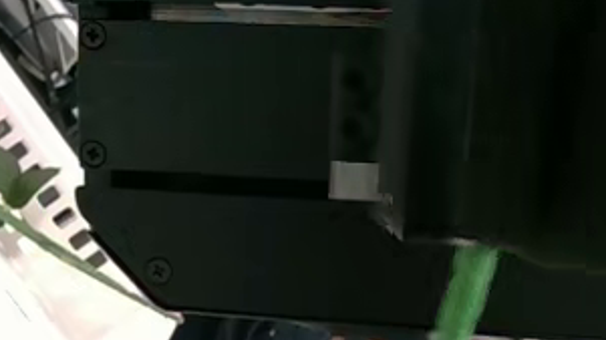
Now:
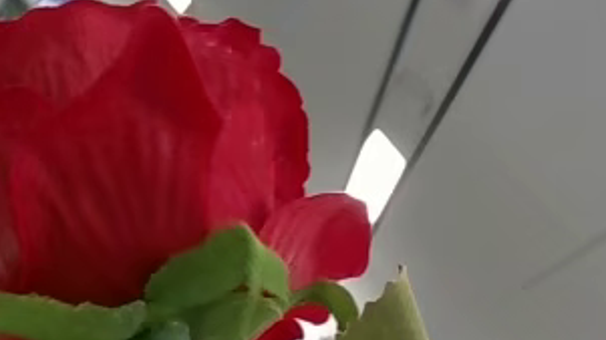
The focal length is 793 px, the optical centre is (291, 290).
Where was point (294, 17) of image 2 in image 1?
out of view
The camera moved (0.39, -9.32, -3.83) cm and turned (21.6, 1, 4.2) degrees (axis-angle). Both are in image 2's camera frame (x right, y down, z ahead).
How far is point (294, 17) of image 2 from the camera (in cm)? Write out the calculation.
Match in image 1: out of view, so can't triangulate
Depth ≈ 438.6 cm
